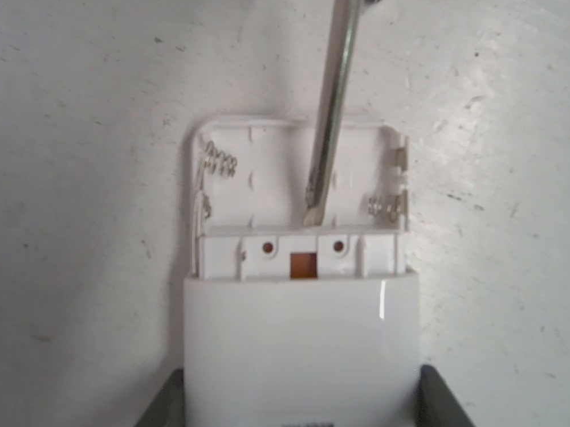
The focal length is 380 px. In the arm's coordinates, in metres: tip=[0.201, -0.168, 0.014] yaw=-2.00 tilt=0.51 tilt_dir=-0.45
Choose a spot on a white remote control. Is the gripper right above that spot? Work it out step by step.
White remote control: pixel (298, 331)
Where the gripper would land: (289, 394)
Error right in the image ≈ 0.002 m
Error up in the image ≈ 0.017 m
Image right, in the arm's axes = (cos(yaw), sin(yaw)) = (cos(-2.00), sin(-2.00)) = (-0.416, -0.909)
Image up, in the arm's axes = (-sin(yaw), cos(yaw)) = (0.909, -0.416)
Move = error right * image right + error up * image up = 0.002 * (-0.416, -0.909) + 0.017 * (0.909, -0.416) = (0.015, -0.009) m
New position = tip + move = (0.201, -0.168) + (0.015, -0.009) = (0.216, -0.177) m
Length of the move = sqrt(0.015^2 + (-0.009)^2) = 0.017 m
Lined up (within 0.02 m)? 0.017 < 0.02, so yes
